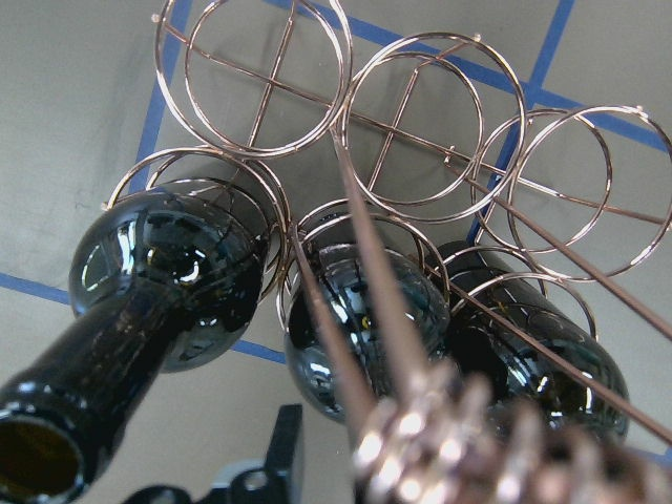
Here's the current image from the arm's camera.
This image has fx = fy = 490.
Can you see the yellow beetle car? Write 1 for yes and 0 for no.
0

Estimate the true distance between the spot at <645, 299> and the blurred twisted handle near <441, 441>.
Straight line: 334 millimetres.

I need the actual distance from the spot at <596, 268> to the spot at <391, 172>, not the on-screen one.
That's roughly 174 millimetres.

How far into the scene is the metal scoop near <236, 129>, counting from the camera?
There isn't a metal scoop in this view.

